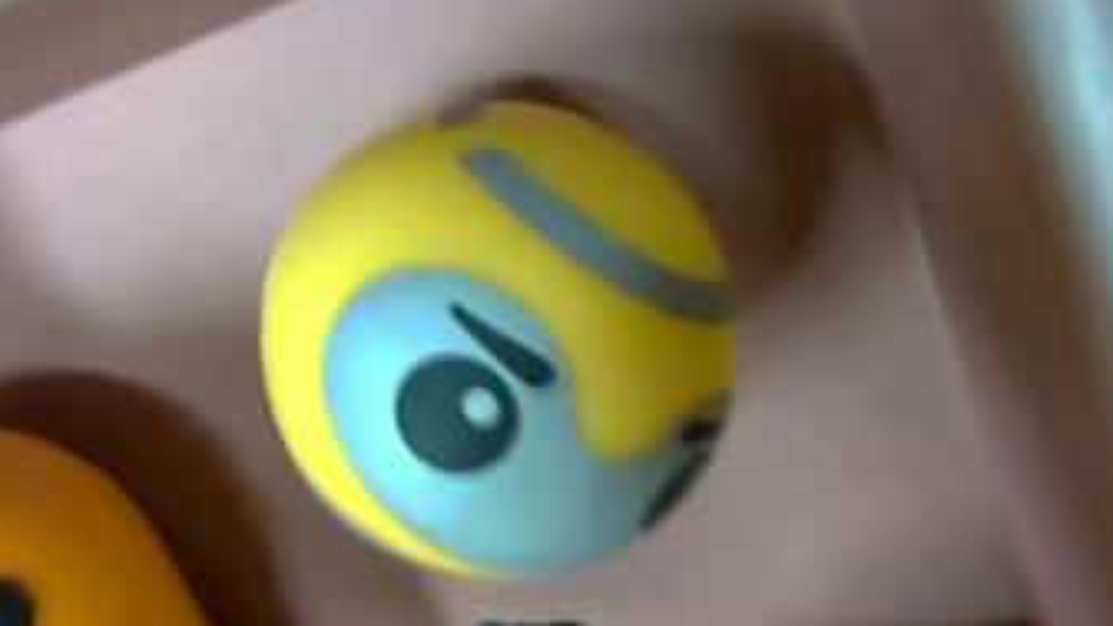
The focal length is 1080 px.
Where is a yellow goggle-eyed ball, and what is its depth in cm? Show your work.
Pixel: (498, 279)
Edges: (263, 339), (733, 339)
Apparent size = 733 − 263 = 470 px
Physical size ≈ 5.2 cm
Depth = focal length × physical size / apparent size = 1080 × 5.2 / 470 = 11.9 cm
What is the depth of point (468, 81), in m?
0.157
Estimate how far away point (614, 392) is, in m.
0.111
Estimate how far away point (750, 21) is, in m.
0.149
